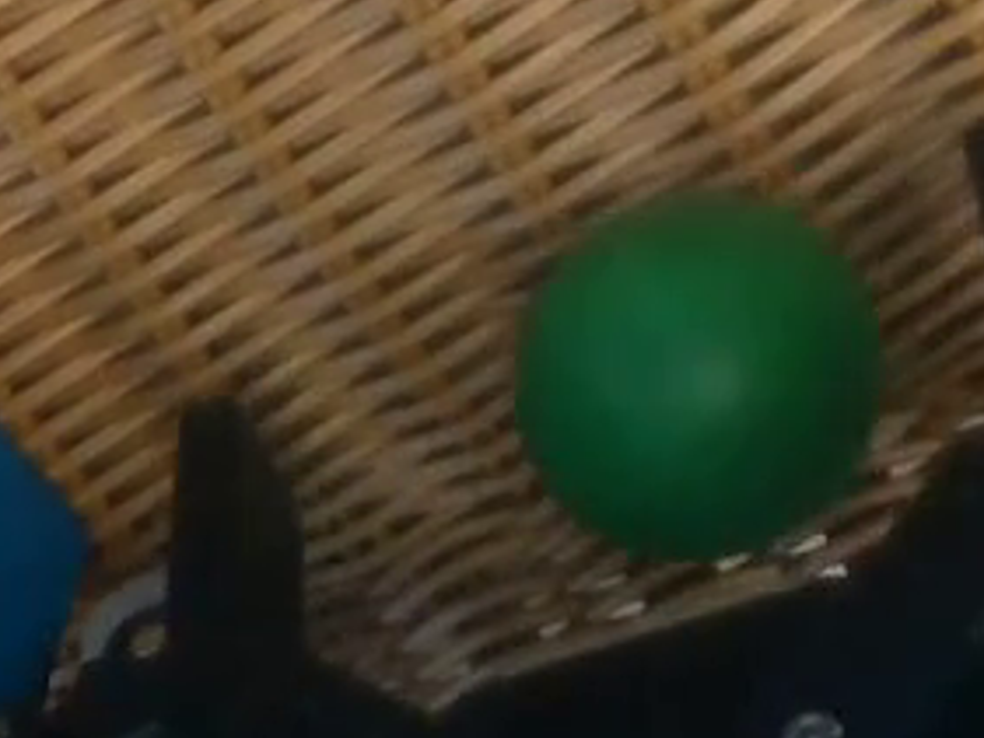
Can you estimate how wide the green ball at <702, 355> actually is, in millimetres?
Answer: 43 mm
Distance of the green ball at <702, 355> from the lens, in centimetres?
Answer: 24.7 cm
